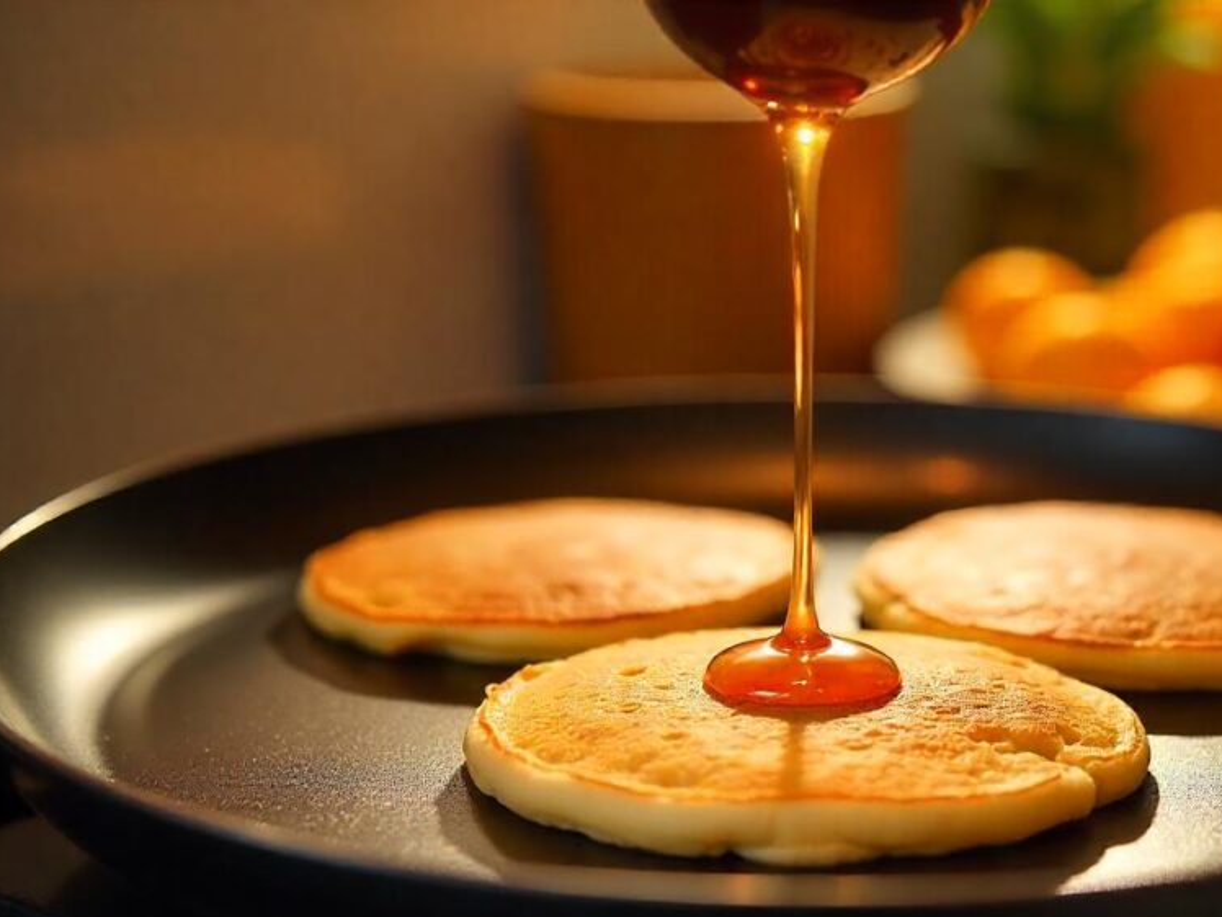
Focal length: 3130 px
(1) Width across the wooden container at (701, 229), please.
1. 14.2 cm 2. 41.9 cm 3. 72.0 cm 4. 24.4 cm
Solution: 1
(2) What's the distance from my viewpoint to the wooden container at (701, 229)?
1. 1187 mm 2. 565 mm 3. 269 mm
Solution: 1
